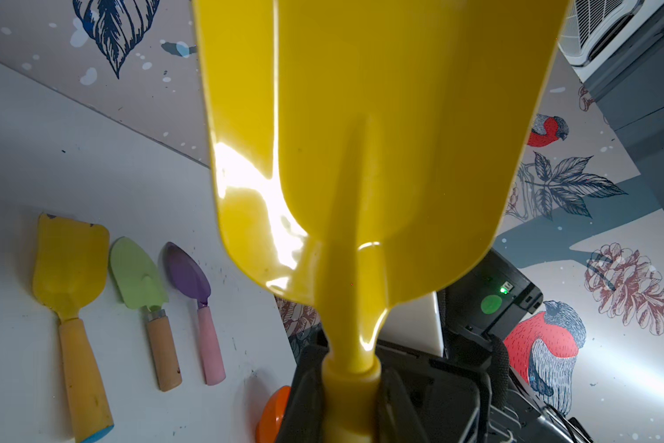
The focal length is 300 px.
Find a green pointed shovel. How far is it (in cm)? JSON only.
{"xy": [138, 282], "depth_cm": 37.0}
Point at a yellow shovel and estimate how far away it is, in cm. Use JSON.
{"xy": [71, 267], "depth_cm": 29.8}
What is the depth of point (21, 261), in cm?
27.4
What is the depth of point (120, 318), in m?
0.342
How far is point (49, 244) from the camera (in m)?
0.285
